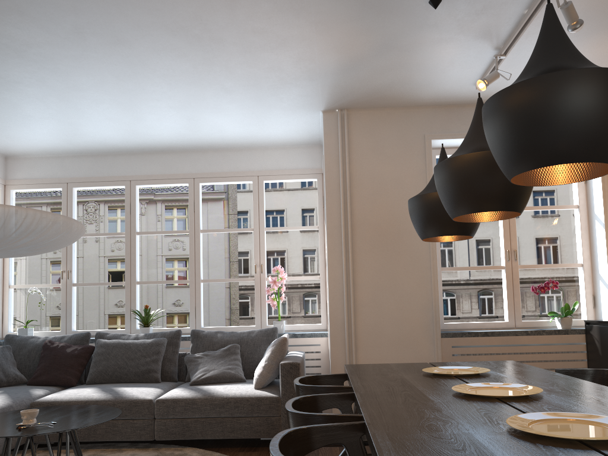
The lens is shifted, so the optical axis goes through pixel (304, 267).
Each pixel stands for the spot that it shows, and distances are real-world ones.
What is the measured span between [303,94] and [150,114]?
140cm

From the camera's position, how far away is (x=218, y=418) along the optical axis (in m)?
3.92

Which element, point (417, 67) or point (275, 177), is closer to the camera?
point (417, 67)

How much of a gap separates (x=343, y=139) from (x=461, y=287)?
48.1 meters

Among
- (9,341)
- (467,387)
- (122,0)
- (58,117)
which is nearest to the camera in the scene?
(467,387)

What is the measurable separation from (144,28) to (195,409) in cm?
263

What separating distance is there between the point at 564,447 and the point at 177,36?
10.3ft

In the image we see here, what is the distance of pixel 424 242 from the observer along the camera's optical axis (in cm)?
453

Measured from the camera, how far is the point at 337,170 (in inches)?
181

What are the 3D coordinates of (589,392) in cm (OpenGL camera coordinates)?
(116, -51, -213)

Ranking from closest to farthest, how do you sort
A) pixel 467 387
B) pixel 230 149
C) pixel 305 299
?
1. pixel 467 387
2. pixel 230 149
3. pixel 305 299

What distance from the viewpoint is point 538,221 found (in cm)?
4890

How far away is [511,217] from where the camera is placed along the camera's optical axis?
2.27 m

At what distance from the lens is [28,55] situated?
3.51 m

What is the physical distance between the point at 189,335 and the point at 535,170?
13.8 feet

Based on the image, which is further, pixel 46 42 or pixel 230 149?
pixel 230 149

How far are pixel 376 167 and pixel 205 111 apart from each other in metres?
1.57

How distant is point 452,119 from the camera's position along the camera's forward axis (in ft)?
15.1

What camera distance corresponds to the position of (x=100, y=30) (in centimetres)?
323

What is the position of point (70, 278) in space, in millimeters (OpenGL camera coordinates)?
(-2480, -114, -5586)

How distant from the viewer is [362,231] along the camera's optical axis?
180 inches

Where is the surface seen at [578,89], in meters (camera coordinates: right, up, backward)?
(0.70, 0.45, -1.33)

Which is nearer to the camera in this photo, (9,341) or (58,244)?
(58,244)
